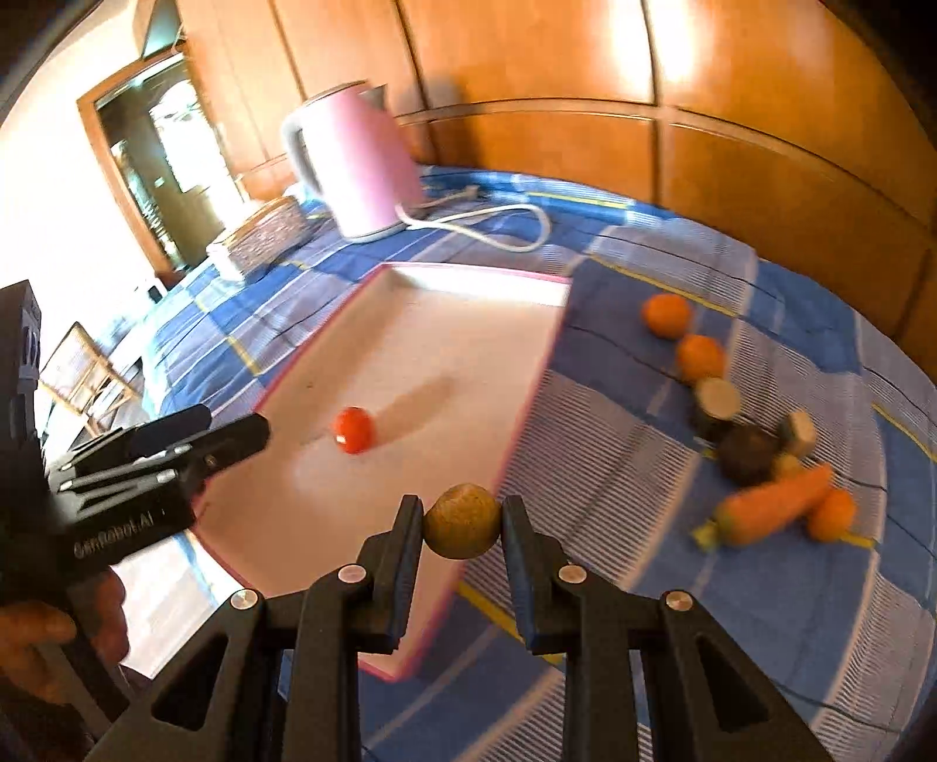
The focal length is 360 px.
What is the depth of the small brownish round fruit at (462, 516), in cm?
11.7
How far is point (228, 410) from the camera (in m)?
0.296
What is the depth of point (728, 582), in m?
0.140
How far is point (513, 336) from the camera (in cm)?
28.1
